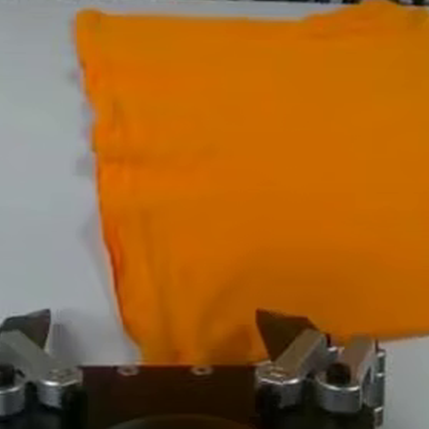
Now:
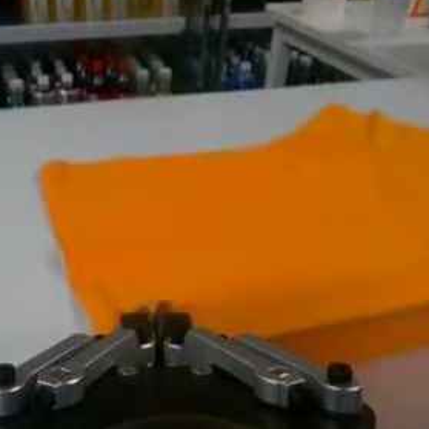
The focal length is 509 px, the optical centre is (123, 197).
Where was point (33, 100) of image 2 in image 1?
hidden
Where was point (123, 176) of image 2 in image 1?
[186, 66]
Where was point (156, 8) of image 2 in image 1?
out of view
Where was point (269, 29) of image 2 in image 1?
out of view
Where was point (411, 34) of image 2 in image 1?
out of view
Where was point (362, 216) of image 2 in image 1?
out of view
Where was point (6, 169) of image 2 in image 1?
[60, 49]
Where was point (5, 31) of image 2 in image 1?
out of view
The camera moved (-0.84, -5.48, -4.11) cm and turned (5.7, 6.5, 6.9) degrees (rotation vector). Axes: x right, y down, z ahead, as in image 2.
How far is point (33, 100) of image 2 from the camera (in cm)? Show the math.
Same point in image 1: hidden, so can't triangulate
Depth by eye ~ 139.9 cm
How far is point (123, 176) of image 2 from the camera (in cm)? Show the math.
Same point in image 1: (186, 66)
Lens distortion: small
Corrected for the turn = (186, 66) rotated by (-5.7, -6.5, -6.9) degrees = (115, 116)
Shift in y = 116 - 176 = -60 px
Pixels from centre = 116 - 197 = -81 px
Depth = (focal length * move down - pixels from centre * move ahead) / shift = (509 * (-5.48) - (-81) * (-4.11)) / (-60) = (-2789.32 - 332.91) / (-60) = -3122.23 / (-60) = 52.0 cm
